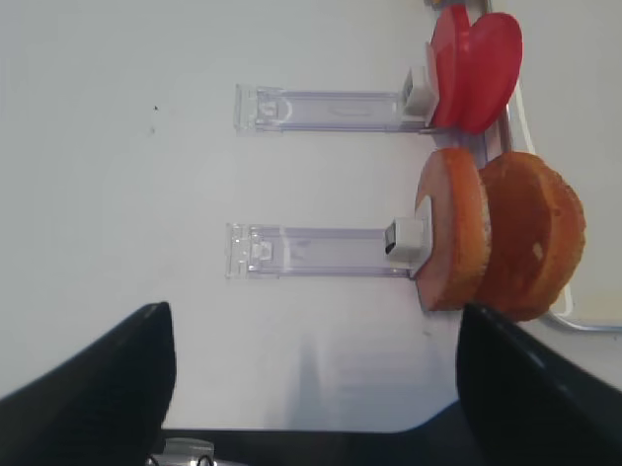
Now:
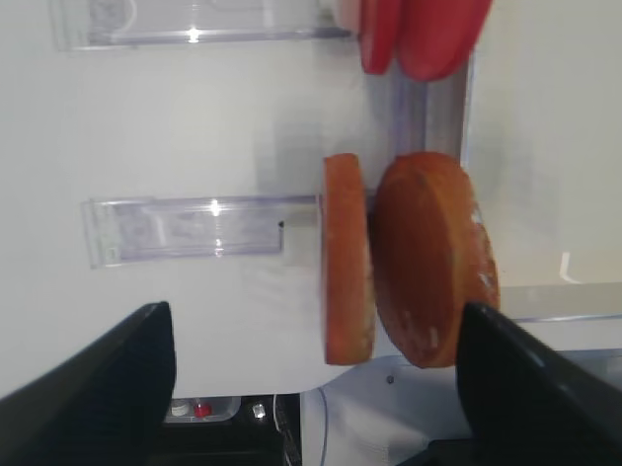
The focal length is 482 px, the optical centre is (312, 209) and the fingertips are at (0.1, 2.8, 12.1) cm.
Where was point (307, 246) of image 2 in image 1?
[415, 235]
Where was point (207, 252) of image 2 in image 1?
[318, 272]
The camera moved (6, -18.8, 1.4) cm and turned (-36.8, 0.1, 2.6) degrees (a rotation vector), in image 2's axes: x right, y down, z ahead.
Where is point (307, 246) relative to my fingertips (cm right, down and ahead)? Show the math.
Match in image 1: (415, 235)
Lens distortion: small
Without the rotation = (415, 235) rotated by (36.8, -0.1, -2.6) degrees = (428, -119)
Shift in y = -119 - 246 = -365 px
Pixels from centre = -119 - 209 = -328 px
Depth = (focal length * move down - pixels from centre * move ahead) / shift = (482 * (-18.8) - (-328) * 1.4) / (-365) = (-9061.6 - (-459.2)) / (-365) = -8602.4 / (-365) = 23.6 cm
Right of the camera = (x - centre x) * depth / focal length = (307 - 312) * 23.6 / 482 = -0.2 cm
Down from the camera = (y - centre y) * depth / focal length = (246 - 209) * 23.6 / 482 = 1.8 cm
From the fingertips = (right, down, depth) - fingertips = (-0.2, 1.8, 23.6) - (0.1, 2.8, 12.1) = (-0.3, -1.0, 11.5) cm
Would the fingertips close on that exact spot? no
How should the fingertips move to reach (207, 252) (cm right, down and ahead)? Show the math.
Match in image 1: (318, 272)
Lens distortion: small
Without the rotation = (318, 272) rotated by (36.8, -0.1, -2.6) degrees = (313, -62)
Shift in y = -62 - 252 = -314 px
Pixels from centre = -62 - 209 = -271 px
Depth = (focal length * move down - pixels from centre * move ahead) / shift = (482 * (-18.8) - (-271) * 1.4) / (-314) = (-9061.6 - (-379.4)) / (-314) = -8682.2 / (-314) = 27.7 cm
Right of the camera = (x - centre x) * depth / focal length = (207 - 312) * 27.7 / 482 = -6.0 cm
Down from the camera = (y - centre y) * depth / focal length = (252 - 209) * 27.7 / 482 = 2.5 cm
From the fingertips = (right, down, depth) - fingertips = (-6.0, 2.5, 27.7) - (0.1, 2.8, 12.1) = (-6.1, -0.3, 15.6) cm
Would the fingertips close on that exact spot? no
